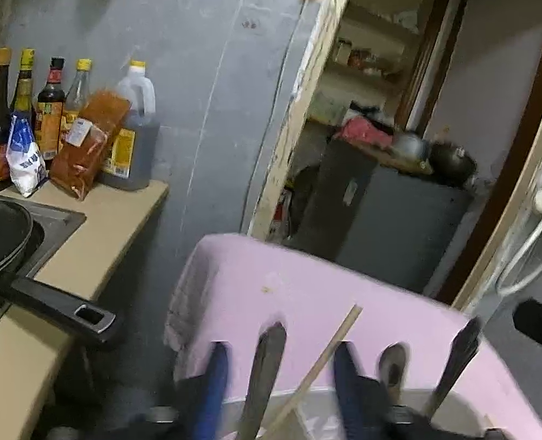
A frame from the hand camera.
The depth gap between point (150, 194) and the farther point (375, 47) is 46.8 inches.
For point (199, 398) versus point (116, 305), the deeper object is point (116, 305).
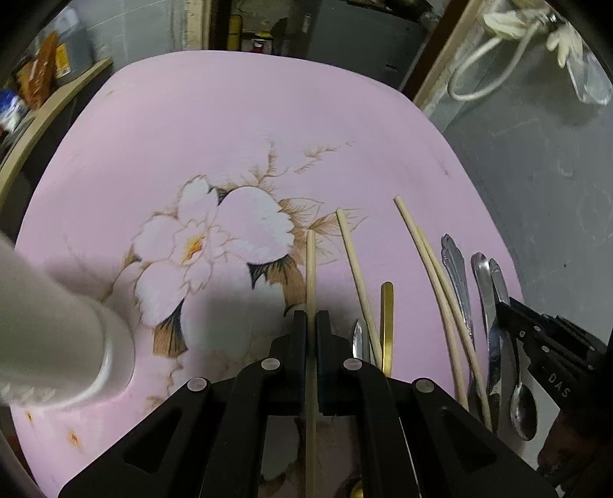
The depth gap between point (468, 237) and the farther point (463, 177) is 1.6 inches.
For point (348, 123) versus point (231, 256), the deeper object is point (348, 123).
